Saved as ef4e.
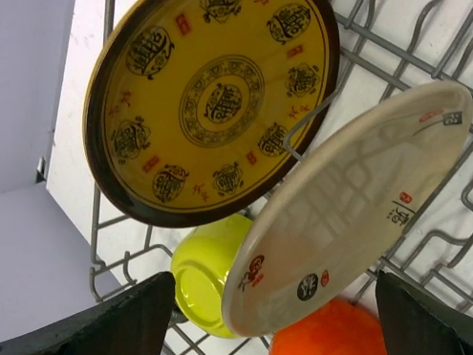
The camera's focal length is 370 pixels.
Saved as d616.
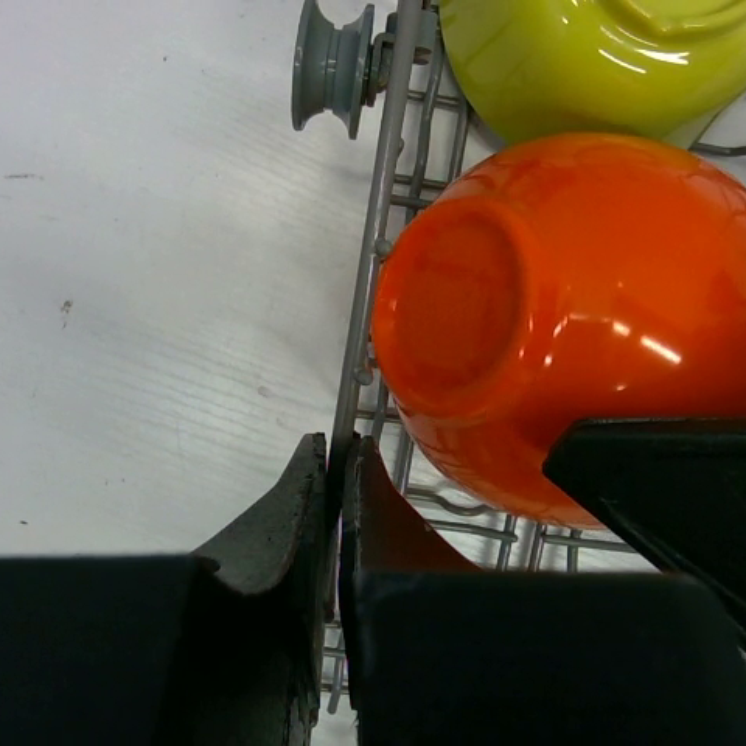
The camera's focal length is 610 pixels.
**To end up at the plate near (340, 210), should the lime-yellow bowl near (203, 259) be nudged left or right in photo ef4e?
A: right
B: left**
A

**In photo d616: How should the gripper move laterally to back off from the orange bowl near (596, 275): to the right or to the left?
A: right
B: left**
B

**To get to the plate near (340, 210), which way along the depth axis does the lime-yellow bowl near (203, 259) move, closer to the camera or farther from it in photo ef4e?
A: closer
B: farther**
A

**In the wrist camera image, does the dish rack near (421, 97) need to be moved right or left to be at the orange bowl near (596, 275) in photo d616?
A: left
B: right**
B

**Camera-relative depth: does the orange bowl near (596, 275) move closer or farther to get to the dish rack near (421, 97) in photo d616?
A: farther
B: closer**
A

